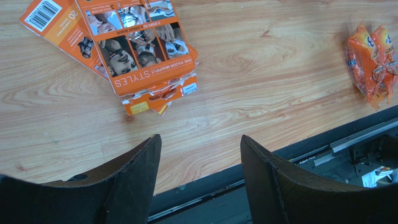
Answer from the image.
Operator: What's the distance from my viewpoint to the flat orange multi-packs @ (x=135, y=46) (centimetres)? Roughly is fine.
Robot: 22 centimetres
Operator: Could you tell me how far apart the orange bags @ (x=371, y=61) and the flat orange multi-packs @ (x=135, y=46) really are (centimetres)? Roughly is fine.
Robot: 42 centimetres
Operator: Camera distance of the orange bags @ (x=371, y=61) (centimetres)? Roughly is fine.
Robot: 38 centimetres
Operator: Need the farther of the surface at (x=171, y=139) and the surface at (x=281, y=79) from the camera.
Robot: the surface at (x=281, y=79)
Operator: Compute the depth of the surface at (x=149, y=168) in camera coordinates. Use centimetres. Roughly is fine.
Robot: 11 centimetres
